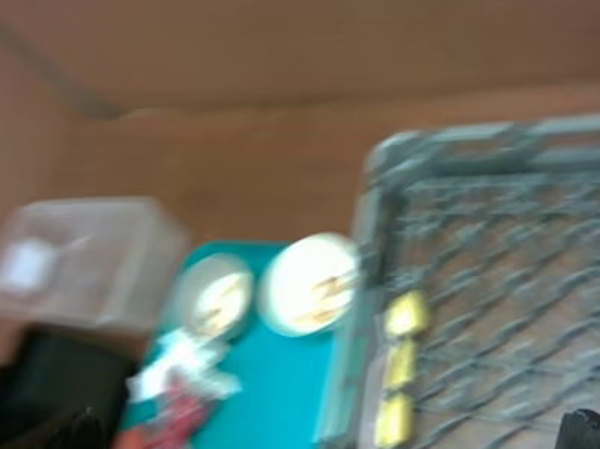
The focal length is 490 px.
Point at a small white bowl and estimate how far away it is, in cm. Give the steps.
Location: (320, 258)
Edge pixels: (308, 237), (308, 333)
Size in the image = 333 - 237 = 96 px
True size ~ 11.7 cm
Depth = focal length * true size / size in the image = 490 * 11.7 / 96 = 59.7 cm
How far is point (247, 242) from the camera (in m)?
0.685
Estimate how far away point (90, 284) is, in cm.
82.4
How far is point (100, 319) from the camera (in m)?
0.636
